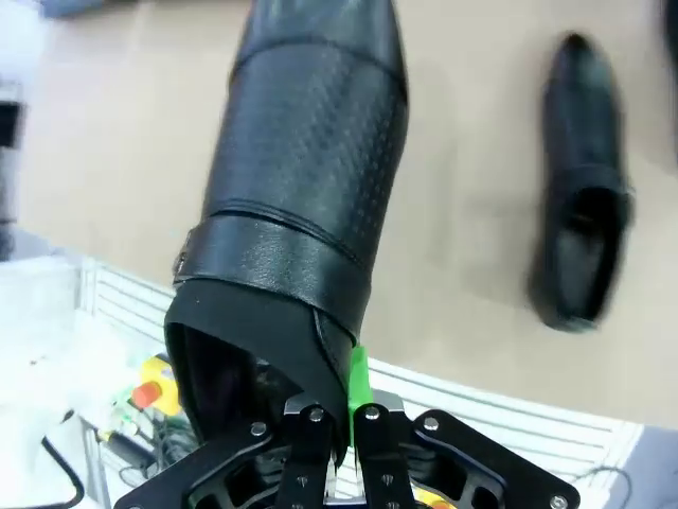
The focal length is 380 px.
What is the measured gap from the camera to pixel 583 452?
1.498 feet

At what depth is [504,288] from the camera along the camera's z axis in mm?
343

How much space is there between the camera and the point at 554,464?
1.545ft

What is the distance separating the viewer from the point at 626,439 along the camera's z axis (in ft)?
1.43

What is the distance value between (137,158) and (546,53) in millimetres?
483

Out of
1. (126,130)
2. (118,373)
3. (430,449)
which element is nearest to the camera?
(430,449)

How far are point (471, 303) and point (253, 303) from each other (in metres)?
0.29

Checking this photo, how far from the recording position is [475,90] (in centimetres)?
32.5

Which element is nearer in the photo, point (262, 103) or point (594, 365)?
point (262, 103)

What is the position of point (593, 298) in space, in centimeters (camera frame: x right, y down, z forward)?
(19.1, 2.7, 24.4)

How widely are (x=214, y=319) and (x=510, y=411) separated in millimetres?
511

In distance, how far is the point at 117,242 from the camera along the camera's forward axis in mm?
458

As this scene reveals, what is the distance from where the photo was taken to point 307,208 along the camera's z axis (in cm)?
11.7

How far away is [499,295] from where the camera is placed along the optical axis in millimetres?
345

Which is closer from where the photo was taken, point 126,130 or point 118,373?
point 126,130

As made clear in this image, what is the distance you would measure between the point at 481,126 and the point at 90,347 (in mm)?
700

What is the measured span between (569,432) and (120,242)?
691 millimetres

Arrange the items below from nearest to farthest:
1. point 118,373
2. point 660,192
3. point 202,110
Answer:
point 660,192 → point 202,110 → point 118,373

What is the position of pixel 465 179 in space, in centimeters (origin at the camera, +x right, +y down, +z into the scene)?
(11.8, -7.7, 34.0)

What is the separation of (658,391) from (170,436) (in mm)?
768

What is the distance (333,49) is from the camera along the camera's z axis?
13.6cm

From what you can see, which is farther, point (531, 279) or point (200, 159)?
point (200, 159)

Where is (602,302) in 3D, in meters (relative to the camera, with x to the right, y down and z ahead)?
(0.197, 0.030, 0.239)
